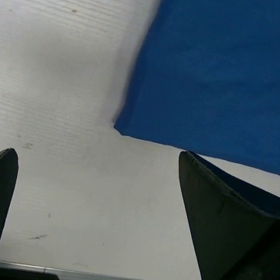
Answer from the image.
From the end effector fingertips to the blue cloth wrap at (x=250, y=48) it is 8.0 inches.
